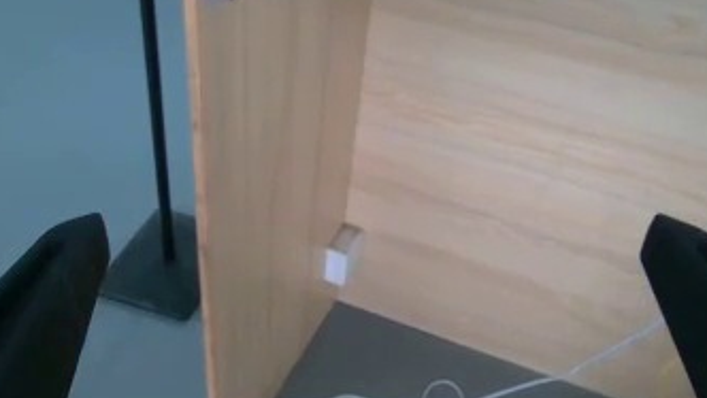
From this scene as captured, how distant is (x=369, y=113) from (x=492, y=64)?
0.223m

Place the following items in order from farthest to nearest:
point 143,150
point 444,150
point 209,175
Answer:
point 143,150 > point 444,150 > point 209,175

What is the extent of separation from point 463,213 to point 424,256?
128 mm

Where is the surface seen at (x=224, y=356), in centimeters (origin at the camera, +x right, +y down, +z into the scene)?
(-18.1, 22.1, 96.6)

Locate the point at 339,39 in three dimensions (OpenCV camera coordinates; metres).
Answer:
(-0.021, -0.219, 1.011)

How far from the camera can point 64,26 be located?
2211 millimetres

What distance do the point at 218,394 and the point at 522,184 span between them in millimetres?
589

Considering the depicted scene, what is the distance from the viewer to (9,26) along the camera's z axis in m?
2.202

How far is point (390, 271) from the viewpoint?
1.377 m

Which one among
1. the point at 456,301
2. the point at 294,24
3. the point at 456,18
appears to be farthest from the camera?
the point at 456,301

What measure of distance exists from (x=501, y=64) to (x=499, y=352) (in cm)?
59.5

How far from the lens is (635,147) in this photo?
1079 mm

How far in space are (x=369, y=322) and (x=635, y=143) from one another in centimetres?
61.7

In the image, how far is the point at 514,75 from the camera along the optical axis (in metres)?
1.082

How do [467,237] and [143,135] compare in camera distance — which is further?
[143,135]

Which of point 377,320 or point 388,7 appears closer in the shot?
point 388,7

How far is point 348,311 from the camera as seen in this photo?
1.436m

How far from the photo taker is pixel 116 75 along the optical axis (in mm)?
2044

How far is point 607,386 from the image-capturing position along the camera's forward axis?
133.5 cm

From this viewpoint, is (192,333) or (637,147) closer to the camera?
(637,147)

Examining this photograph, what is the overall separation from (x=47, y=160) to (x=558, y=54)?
1.279 meters

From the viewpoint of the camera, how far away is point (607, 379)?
132.5cm

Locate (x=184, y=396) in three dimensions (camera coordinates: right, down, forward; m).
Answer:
(-0.312, 0.365, 1.261)
